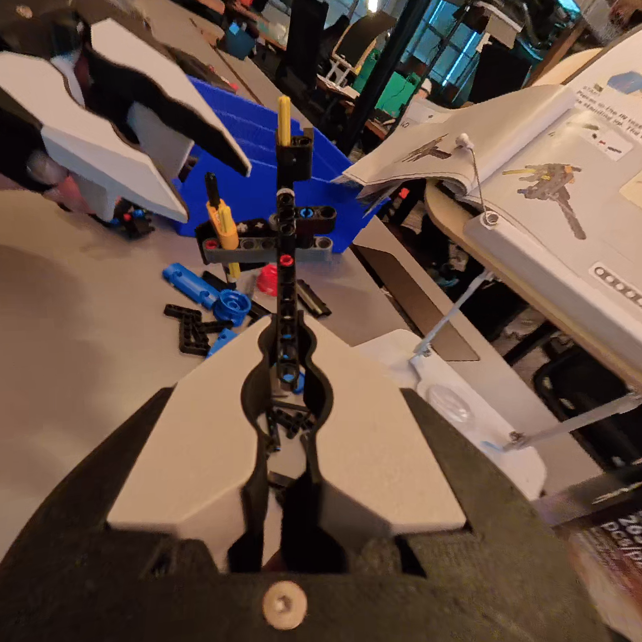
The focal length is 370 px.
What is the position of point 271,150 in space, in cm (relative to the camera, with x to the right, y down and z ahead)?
(-8.3, -26.9, 60.3)

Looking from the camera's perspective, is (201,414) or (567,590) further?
(201,414)

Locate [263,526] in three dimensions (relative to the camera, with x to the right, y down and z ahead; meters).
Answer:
(-0.036, 0.126, 0.211)

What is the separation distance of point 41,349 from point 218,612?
0.824 feet

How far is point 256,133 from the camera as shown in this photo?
57.2 cm

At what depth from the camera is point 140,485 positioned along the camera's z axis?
0.210 ft

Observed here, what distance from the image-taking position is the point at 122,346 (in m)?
0.260

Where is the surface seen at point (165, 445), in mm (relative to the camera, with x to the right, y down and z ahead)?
(-33, 27, 73)

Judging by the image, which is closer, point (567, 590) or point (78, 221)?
point (567, 590)

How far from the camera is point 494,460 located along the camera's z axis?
0.380m

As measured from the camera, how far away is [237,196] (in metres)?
0.396

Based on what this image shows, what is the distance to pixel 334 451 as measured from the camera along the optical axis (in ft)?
0.248

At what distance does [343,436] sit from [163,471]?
3.8 cm

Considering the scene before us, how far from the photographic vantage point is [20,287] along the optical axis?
0.252 metres

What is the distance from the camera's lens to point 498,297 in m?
2.117

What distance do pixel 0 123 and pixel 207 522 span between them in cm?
19.5

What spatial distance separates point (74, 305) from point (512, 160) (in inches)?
14.45

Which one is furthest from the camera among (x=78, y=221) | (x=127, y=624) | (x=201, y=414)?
(x=78, y=221)

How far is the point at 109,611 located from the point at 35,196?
1.335 ft

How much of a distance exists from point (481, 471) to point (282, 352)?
0.071 m

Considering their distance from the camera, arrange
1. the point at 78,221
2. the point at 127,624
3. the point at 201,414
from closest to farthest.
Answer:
the point at 127,624, the point at 201,414, the point at 78,221

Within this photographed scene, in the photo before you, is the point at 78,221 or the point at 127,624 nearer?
the point at 127,624

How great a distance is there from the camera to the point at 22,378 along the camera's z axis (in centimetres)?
20.6
